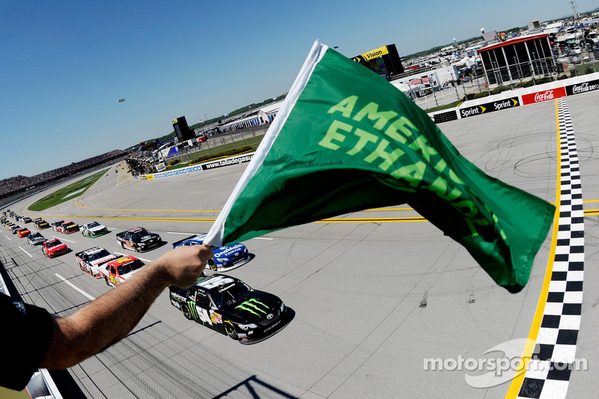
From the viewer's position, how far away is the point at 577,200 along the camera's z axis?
44.0 ft

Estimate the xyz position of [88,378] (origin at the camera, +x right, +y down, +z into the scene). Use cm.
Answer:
(-548, 465, 1089)

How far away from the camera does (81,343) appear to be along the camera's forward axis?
5.64 feet

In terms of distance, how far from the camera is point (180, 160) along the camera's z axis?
231 feet

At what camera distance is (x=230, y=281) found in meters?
12.8

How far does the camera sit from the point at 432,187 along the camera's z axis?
2.89m

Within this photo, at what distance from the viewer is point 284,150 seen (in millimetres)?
3094

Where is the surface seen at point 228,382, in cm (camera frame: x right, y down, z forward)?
(-154, 399, 911)

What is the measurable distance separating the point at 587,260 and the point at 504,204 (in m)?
8.45

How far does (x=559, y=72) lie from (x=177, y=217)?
34889 millimetres

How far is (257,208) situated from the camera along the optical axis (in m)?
3.10

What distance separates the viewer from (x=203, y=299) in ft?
40.2

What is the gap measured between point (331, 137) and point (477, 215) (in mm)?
1166

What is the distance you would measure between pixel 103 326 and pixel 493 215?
8.56ft

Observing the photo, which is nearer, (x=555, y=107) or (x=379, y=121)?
(x=379, y=121)

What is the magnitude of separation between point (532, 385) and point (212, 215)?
76.6 ft

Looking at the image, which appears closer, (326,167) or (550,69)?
(326,167)

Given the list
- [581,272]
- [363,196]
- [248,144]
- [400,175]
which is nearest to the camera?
[400,175]

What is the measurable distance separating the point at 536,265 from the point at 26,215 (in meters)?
78.3

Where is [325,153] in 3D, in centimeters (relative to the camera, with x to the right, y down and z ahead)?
(19, -33, 304)

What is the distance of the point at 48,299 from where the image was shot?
19.2 meters

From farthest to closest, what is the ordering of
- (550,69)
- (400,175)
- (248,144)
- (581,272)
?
(248,144)
(550,69)
(581,272)
(400,175)

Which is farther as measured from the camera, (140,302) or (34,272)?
(34,272)
